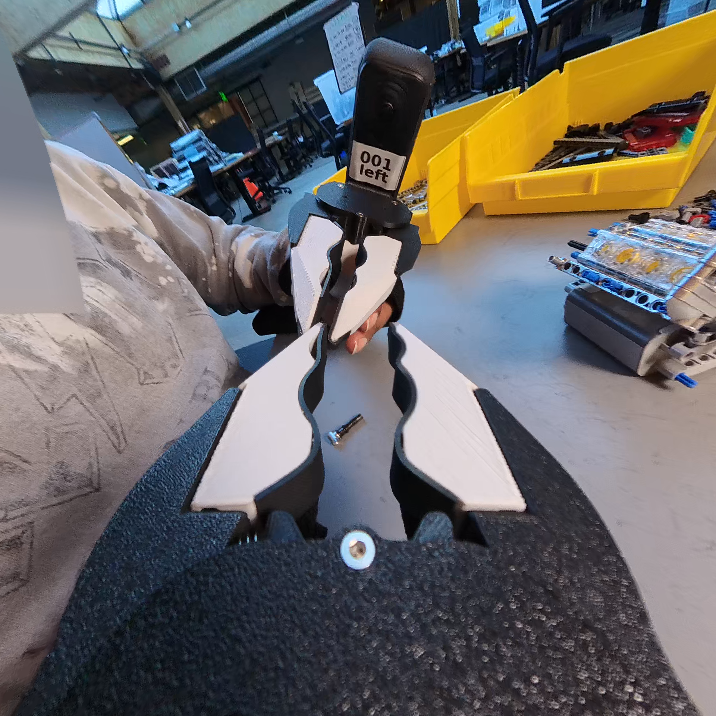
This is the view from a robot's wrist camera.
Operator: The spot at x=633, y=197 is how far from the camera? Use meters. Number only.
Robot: 0.294
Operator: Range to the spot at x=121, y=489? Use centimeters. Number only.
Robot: 19.8
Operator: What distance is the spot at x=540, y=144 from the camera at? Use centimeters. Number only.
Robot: 45.8
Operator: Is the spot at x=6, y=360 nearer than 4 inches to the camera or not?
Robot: No.
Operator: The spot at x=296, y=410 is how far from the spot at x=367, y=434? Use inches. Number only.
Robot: 5.9
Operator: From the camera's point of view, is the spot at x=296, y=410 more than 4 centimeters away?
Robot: Yes.
